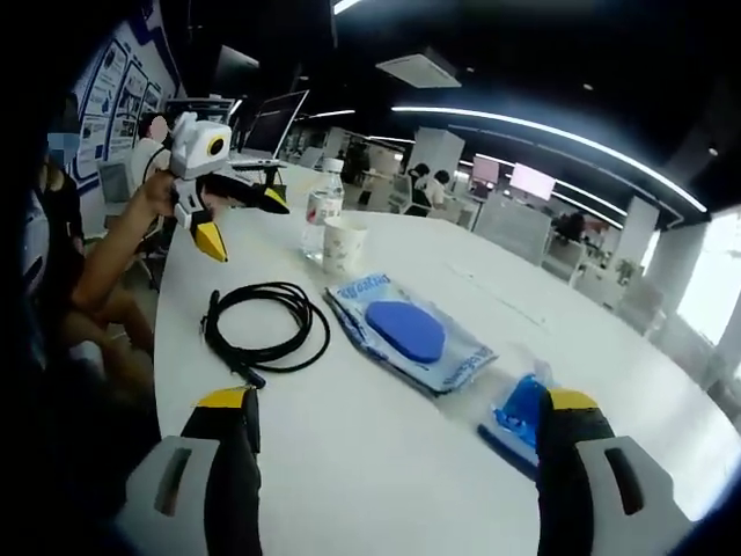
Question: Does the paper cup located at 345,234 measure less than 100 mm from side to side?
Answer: yes

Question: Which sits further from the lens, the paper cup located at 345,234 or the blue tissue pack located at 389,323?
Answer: the paper cup

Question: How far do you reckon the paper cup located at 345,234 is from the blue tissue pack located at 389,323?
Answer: around 148 mm

